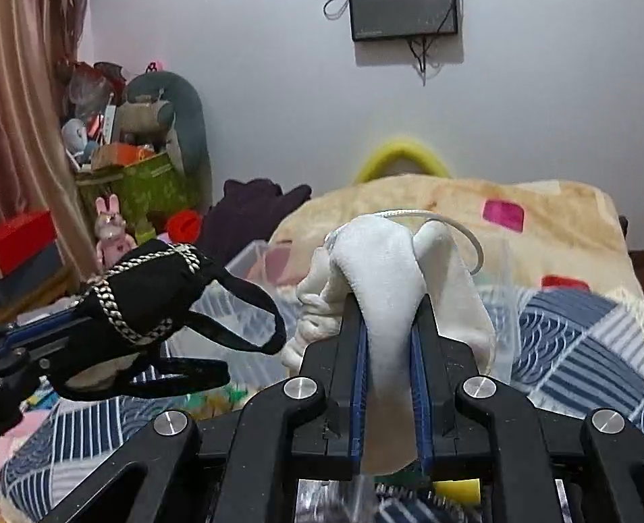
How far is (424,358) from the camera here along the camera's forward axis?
91 mm

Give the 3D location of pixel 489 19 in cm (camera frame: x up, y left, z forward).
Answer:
(86.1, -58.1, 122.2)

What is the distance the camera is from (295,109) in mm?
1646

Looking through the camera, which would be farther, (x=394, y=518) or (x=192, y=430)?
(x=394, y=518)

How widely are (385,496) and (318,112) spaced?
158.1cm

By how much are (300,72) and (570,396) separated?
62.85 inches

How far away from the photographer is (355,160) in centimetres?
166.5

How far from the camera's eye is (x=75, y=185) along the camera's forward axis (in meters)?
1.63

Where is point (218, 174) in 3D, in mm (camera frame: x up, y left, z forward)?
(400, 499, 1918)

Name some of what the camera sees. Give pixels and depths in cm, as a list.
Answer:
- beige blanket (543, 205): 76.6 cm
- white drawstring pouch (387, 272): 11.2 cm

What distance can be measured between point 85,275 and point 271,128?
110.0 centimetres

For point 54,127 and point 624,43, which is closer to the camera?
point 624,43

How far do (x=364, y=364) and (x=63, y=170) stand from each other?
194.3cm

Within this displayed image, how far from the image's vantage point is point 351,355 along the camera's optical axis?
3.74 inches

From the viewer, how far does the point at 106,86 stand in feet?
5.62

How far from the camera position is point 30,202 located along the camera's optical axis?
1.53 m

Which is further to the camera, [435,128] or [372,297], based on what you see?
[435,128]

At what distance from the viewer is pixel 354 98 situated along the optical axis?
5.059 feet
